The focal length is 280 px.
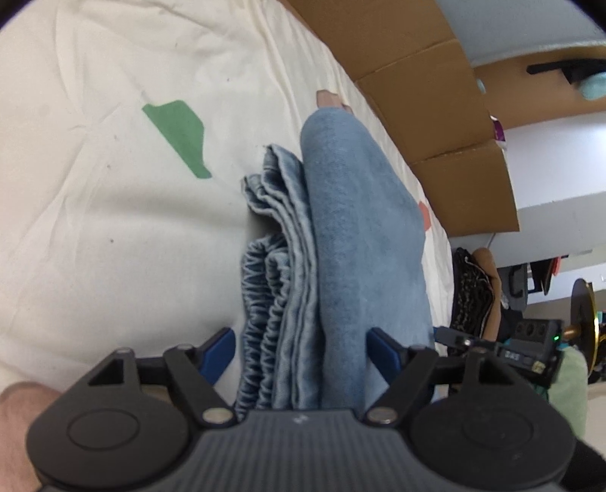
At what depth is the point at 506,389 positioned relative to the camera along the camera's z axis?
0.184ft

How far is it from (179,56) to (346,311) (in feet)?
0.588

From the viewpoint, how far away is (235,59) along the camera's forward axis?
0.520 ft

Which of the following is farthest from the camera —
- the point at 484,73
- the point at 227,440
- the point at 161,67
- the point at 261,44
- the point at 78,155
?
the point at 484,73

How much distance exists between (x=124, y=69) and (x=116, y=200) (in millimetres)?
77

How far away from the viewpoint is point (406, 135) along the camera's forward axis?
468mm

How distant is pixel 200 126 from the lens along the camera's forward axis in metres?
0.137

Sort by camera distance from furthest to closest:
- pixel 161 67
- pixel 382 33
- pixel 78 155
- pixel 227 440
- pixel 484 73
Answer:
pixel 484 73 > pixel 382 33 > pixel 161 67 > pixel 78 155 > pixel 227 440

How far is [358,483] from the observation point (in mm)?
37

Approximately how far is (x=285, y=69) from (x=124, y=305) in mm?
221

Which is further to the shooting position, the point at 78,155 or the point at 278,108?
the point at 278,108

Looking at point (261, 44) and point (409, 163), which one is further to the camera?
point (409, 163)

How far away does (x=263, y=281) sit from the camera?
149 millimetres

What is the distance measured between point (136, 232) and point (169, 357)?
58 millimetres

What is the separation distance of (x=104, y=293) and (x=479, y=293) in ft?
2.073

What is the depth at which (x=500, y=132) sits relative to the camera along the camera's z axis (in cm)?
39.5

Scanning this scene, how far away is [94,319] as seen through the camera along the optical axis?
0.286 ft

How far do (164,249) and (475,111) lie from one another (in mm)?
534

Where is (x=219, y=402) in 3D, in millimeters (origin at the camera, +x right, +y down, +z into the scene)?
(-21, 36, 64)

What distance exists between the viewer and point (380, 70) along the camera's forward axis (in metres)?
0.411

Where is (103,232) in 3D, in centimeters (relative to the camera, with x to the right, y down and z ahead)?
(-8.3, -1.3, 9.5)

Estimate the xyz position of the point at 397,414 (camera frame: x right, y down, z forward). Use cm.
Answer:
(2.4, 3.7, 5.7)

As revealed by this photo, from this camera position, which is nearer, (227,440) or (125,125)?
(227,440)
